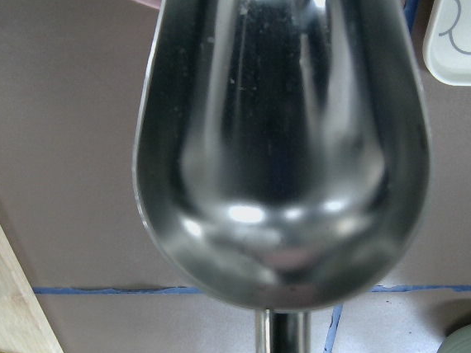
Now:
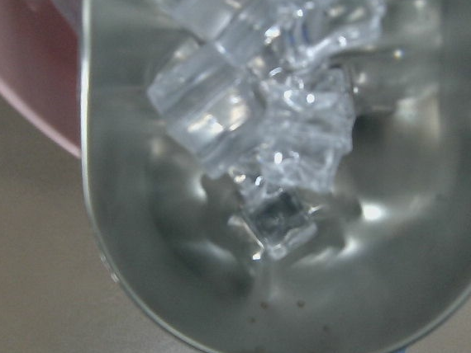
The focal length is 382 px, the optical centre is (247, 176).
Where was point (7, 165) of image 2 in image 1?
[71, 58]
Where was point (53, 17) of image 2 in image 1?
out of view
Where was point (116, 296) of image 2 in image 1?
hidden
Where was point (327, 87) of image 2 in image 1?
out of view
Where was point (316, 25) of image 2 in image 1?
out of view
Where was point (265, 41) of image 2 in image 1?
out of view
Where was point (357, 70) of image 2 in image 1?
out of view
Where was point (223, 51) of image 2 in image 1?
out of view
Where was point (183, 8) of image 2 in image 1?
out of view
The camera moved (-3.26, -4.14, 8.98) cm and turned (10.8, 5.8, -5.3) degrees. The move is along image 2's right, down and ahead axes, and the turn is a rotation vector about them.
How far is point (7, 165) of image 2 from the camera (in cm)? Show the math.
Same point in image 1: (71, 58)
Lens distortion: small
Without the rotation = (71, 58) rotated by (-10.8, -5.8, 5.3) degrees = (39, 112)
Parallax in y = 112 - 165 = -53 px
Pixels from centre = 112 - 176 = -64 px
Depth = (focal length * move down - pixels from centre * move ahead) / parallax = (382 * (-4.14) - (-64) * 8.98) / (-53) = (-1581.48 - (-574.72)) / (-53) = -1006.76 / (-53) = 19.0 cm
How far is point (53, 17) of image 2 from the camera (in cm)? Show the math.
Same point in image 1: out of view, so can't triangulate
Depth ~ 13.5 cm
